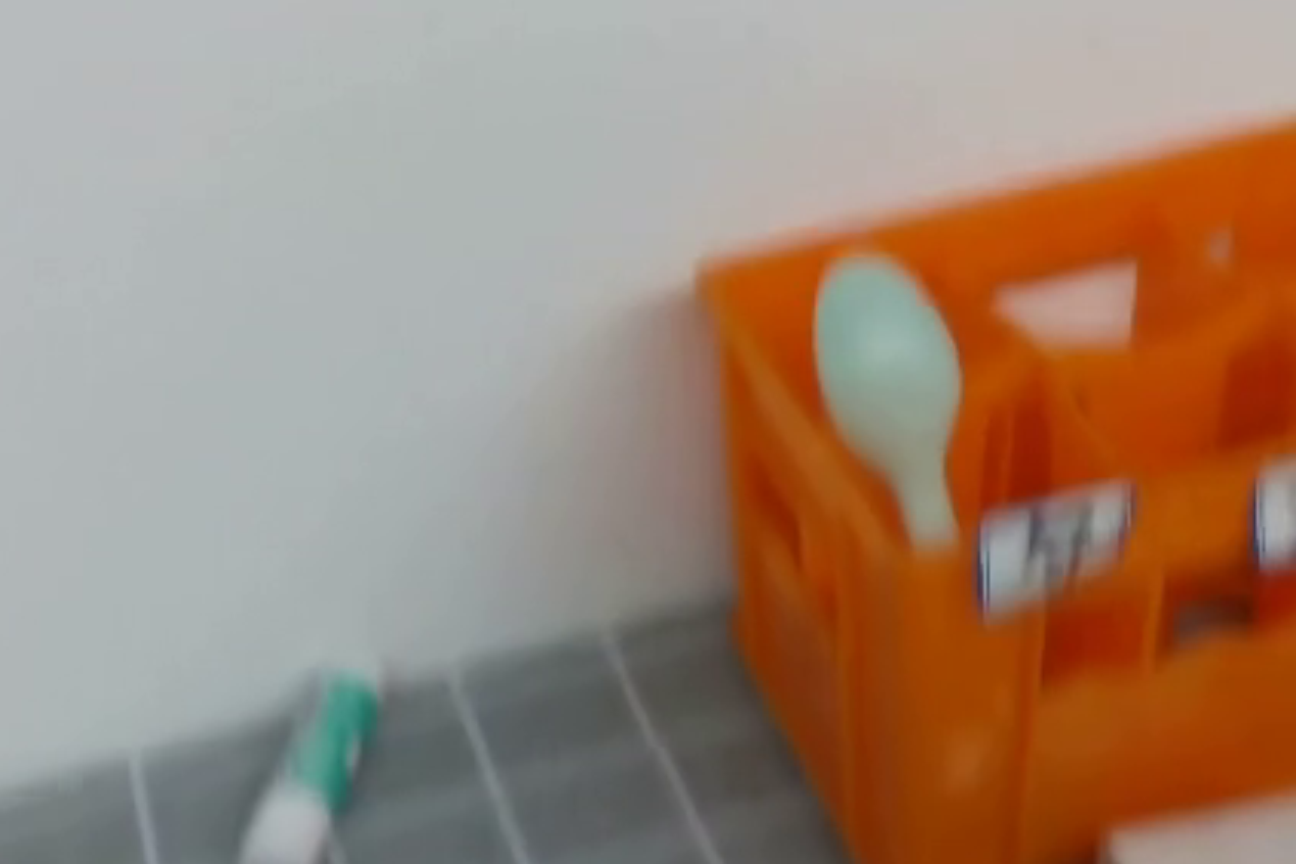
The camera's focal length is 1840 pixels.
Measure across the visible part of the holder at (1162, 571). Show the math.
Real span: about 17.8 cm
Opposite edges: (1119, 166), (1273, 791)
Span in pixels = sqrt((1273 - 1119)^2 + (791 - 166)^2) = 644 px
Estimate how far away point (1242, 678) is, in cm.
47.0
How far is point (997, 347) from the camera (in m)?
0.503
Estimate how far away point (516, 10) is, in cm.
44.9
